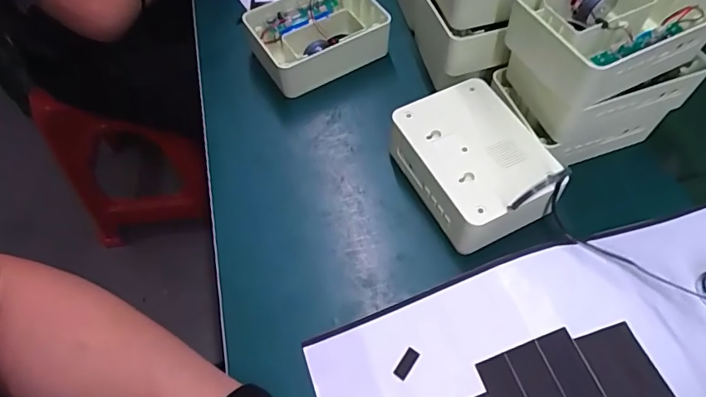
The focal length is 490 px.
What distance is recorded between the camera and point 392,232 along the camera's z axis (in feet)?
1.488

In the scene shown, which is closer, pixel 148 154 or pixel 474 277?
pixel 474 277

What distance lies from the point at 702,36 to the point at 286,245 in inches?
15.39

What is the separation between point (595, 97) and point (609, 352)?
19.6 cm

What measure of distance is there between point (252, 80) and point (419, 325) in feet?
1.117

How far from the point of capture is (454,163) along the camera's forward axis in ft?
1.390

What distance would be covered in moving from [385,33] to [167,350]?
38.7 cm

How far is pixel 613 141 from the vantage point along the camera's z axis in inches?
18.55

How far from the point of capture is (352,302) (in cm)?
42.1

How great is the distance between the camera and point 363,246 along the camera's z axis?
0.448 meters

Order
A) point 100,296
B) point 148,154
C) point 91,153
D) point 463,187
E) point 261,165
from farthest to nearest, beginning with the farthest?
point 148,154 > point 91,153 > point 261,165 > point 463,187 > point 100,296

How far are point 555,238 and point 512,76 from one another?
169 mm

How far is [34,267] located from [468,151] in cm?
35.5

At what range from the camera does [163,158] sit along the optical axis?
1121 millimetres

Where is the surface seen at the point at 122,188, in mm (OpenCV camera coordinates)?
(-551, -25, 1161)

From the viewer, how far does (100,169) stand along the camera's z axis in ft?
3.812

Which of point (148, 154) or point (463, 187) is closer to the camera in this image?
point (463, 187)

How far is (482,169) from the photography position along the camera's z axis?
0.420 meters

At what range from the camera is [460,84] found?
470 millimetres

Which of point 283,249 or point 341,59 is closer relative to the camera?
point 283,249

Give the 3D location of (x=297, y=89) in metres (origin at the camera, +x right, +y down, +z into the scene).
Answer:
(-0.061, -0.121, 0.534)

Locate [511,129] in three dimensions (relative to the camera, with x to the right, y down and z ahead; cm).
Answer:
(13.9, -6.0, 42.7)

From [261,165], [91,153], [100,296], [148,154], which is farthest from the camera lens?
[148,154]
